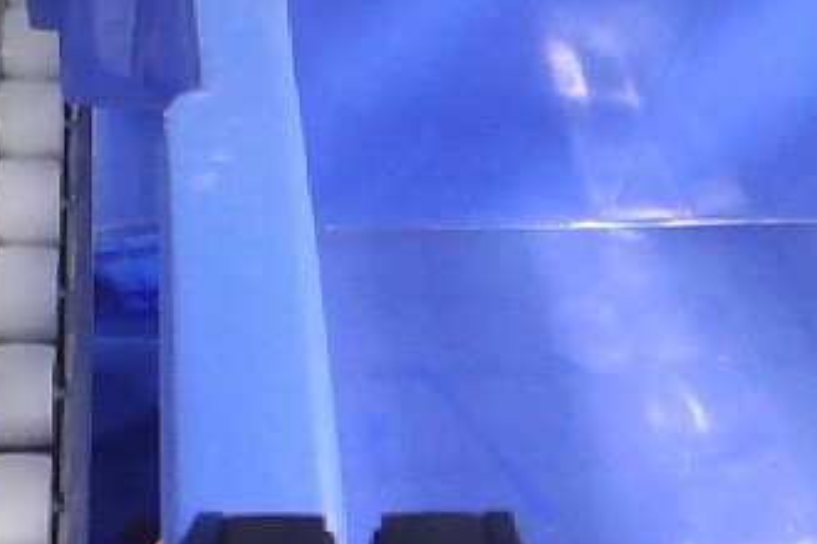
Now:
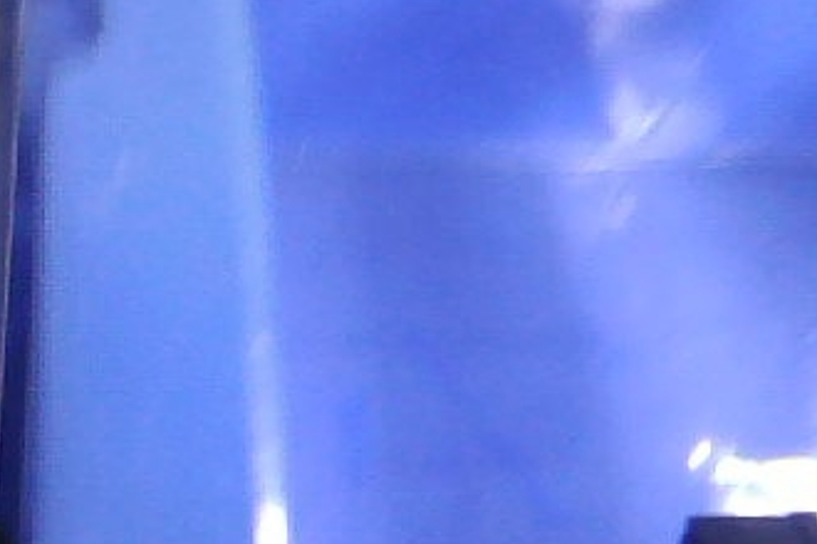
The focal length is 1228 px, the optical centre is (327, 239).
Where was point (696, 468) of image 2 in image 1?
[669, 465]
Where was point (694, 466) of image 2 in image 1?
[667, 463]
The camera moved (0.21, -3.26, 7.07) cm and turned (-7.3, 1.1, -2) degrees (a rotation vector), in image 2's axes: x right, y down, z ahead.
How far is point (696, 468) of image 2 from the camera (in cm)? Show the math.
In image 1: (669, 465)
Lens distortion: small
Corrected for the turn = (669, 465) rotated by (7.3, -1.1, 2) degrees = (633, 316)
Parallax in y = 316 - 468 = -152 px
Pixels from centre = 316 - 239 = 77 px
Depth = (focal length * move down - pixels from centre * move ahead) / parallax = (1228 * (-3.26) - 77 * 7.07) / (-152) = (-4003.28 - 544.39) / (-152) = -4547.67 / (-152) = 29.9 cm
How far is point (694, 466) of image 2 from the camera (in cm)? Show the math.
In image 1: (667, 463)
Lens distortion: small
Corrected for the turn = (667, 463) rotated by (7.3, -1.1, 2) degrees = (632, 314)
Parallax in y = 314 - 466 = -152 px
Pixels from centre = 314 - 239 = 75 px
Depth = (focal length * move down - pixels from centre * move ahead) / parallax = (1228 * (-3.26) - 75 * 7.07) / (-152) = (-4003.28 - 530.25) / (-152) = -4533.53 / (-152) = 29.8 cm
